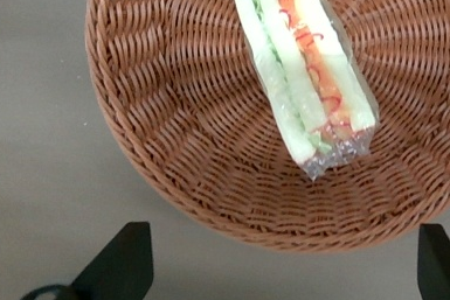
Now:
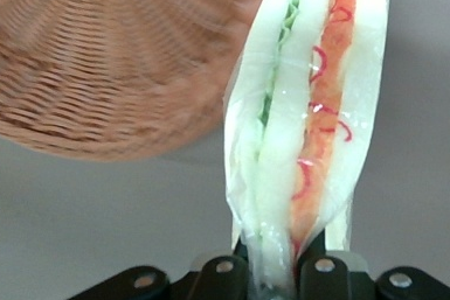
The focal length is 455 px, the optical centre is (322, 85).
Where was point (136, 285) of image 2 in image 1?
on the gripper
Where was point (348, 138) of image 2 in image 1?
moved
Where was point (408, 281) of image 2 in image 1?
on the gripper
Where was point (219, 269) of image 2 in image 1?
on the gripper
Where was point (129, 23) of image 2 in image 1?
hidden
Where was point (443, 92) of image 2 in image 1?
out of view
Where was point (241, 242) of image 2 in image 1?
on the gripper
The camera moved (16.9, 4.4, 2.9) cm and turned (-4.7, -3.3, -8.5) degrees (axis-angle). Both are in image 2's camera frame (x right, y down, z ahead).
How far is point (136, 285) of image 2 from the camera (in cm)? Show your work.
Same point in image 1: it moves with the camera, so can't triangulate
Depth ~ 10.6 cm
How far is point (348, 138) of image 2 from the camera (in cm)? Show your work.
Same point in image 1: it moved, so can't triangulate
Depth ~ 14.7 cm
